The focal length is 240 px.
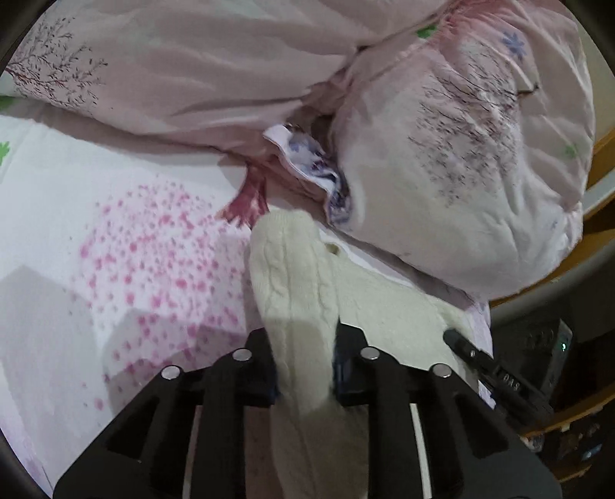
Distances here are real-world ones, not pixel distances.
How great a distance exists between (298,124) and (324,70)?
50mm

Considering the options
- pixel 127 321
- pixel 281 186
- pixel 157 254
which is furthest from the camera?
pixel 281 186

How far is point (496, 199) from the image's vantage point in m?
0.144

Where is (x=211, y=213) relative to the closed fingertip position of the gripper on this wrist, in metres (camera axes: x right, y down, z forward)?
(-0.057, -0.057, 0.004)

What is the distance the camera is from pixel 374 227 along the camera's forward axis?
0.606 feet

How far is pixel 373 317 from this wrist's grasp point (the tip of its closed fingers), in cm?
4.8

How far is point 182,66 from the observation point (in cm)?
7.3

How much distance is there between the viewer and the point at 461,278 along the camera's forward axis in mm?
243

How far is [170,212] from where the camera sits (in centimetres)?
11.7

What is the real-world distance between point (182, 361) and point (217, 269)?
53 millimetres

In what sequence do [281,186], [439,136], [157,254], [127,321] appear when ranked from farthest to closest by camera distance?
1. [281,186]
2. [439,136]
3. [157,254]
4. [127,321]

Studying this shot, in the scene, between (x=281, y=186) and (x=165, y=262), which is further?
(x=281, y=186)

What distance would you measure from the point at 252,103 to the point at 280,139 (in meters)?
0.029

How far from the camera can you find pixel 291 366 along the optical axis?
7.8cm

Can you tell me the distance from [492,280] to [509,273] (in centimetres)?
2.7

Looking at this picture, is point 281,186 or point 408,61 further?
point 281,186

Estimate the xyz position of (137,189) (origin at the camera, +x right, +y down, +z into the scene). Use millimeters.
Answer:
(-95, -35, 106)

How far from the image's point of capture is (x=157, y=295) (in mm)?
95

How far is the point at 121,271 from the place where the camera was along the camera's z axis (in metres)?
0.088

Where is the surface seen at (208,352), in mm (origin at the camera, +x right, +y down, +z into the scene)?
(-48, 50, 102)

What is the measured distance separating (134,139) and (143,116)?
0.028 metres

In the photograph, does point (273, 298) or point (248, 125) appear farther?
point (248, 125)

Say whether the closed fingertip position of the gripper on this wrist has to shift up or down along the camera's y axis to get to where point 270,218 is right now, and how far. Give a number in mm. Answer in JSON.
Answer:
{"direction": "up", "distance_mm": 49}

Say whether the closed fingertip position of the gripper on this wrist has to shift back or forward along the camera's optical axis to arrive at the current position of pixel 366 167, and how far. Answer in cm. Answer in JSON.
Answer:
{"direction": "forward", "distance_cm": 2.2}

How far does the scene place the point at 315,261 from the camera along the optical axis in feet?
0.333

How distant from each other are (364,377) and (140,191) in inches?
5.57

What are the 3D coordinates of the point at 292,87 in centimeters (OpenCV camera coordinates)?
(-0.8, -10.0, 12.0)
